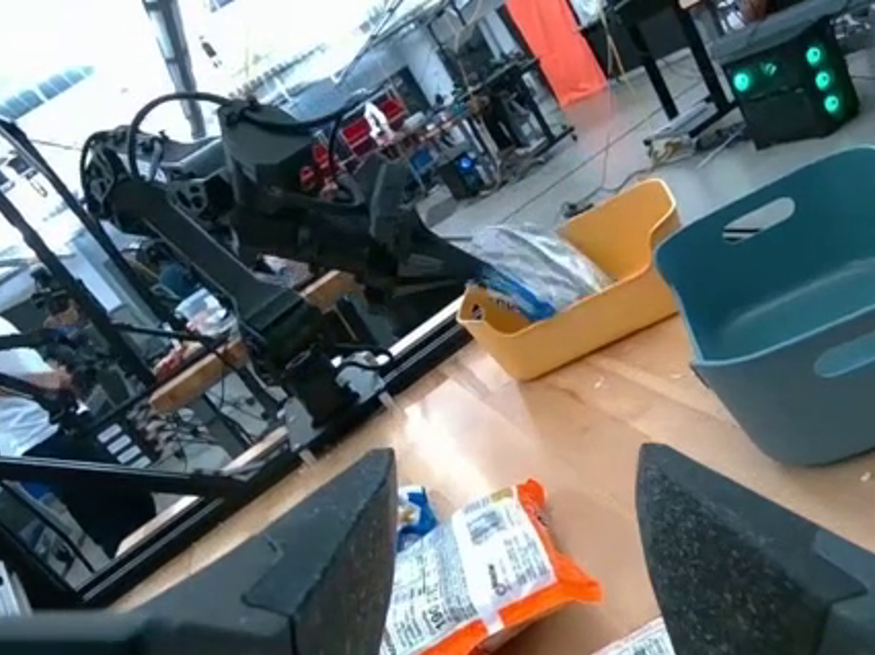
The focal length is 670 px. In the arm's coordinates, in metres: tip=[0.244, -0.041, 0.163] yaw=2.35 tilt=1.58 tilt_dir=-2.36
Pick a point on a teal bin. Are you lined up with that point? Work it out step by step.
Teal bin: at (867, 280)
Going straight down, the gripper lands: below the image
Gap right in the image ≈ 0.197 m
Gap up in the image ≈ 0.329 m
Image right, in the arm's axes = (cos(yaw), sin(yaw)) = (cos(2.35), sin(2.35)) = (-0.703, 0.711)
Image up, in the arm's axes = (-sin(yaw), cos(yaw)) = (-0.711, -0.703)
Move = gap right × image right + gap up × image up = 0.197 × (-0.703, 0.711) + 0.329 × (-0.711, -0.703) = (-0.372, -0.091) m
Target = tip + move = (0.244, -0.041) + (-0.372, -0.091) = (-0.128, -0.132) m
Length of the move = √((-0.372)² + (-0.091)²) = 0.383 m
Lined up (within 0.02 m)? 0.383 ≥ 0.02, so no
